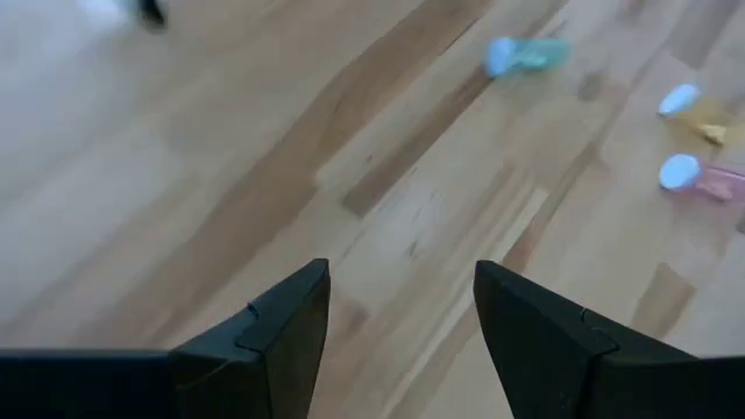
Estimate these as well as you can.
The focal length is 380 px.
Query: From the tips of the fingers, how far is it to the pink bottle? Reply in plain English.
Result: The distance from the fingertips to the pink bottle is 28.1 centimetres.
